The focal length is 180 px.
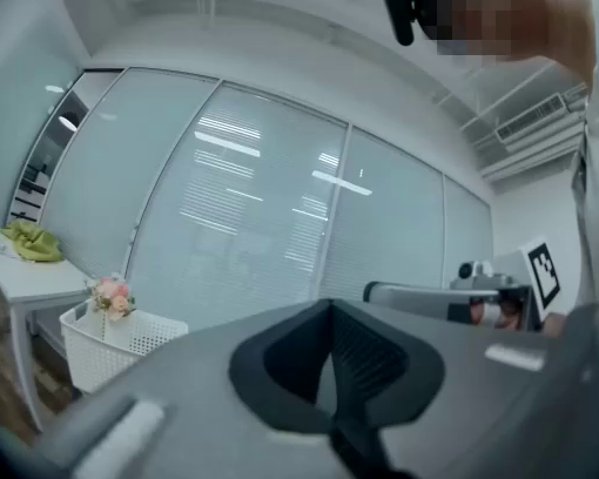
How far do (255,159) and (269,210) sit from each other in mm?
352

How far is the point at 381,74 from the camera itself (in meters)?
1.319

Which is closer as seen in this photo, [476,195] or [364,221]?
[364,221]

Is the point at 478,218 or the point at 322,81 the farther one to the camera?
the point at 478,218

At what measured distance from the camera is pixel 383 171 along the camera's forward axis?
120.1 centimetres

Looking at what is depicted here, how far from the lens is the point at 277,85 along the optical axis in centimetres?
109.3

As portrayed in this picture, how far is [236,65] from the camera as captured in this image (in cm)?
103.4

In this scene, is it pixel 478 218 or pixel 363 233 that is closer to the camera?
pixel 363 233

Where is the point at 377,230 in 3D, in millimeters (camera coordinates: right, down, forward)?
(540, -53, 1152)

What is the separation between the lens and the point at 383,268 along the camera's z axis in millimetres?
1140

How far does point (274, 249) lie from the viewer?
1027 mm

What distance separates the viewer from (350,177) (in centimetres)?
114.4

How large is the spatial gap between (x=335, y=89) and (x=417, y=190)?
114.6 centimetres

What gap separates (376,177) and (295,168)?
0.613 m

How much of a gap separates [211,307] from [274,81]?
165.6cm

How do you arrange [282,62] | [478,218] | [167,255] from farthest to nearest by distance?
[478,218] > [282,62] > [167,255]

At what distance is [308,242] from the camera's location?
1065mm

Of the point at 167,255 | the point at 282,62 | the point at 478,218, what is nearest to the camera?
the point at 167,255

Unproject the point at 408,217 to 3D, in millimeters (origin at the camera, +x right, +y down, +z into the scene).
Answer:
(839, -153, 1211)

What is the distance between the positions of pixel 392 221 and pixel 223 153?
125.6 centimetres

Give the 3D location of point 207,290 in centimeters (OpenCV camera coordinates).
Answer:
(-51.2, 29.1, 94.3)

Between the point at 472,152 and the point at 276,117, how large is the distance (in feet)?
8.378

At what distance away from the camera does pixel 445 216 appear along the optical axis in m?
1.299
